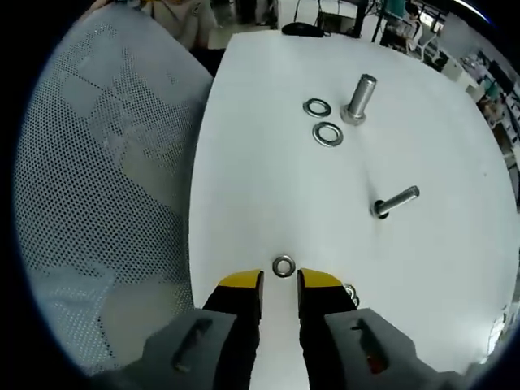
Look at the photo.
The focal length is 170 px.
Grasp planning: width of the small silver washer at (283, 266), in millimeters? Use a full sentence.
A gripper closing on the small silver washer at (283, 266) needs an opening of about 20mm.
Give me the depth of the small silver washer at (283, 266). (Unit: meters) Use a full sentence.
From where the picture was taken, the small silver washer at (283, 266) is about 0.142m away.
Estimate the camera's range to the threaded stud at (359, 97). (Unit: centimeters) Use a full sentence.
In camera coordinates, the threaded stud at (359, 97) has a depth of 15.0cm.
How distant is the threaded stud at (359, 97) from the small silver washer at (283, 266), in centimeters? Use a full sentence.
The real-world distance between the small silver washer at (283, 266) and the threaded stud at (359, 97) is approximately 19.1cm.
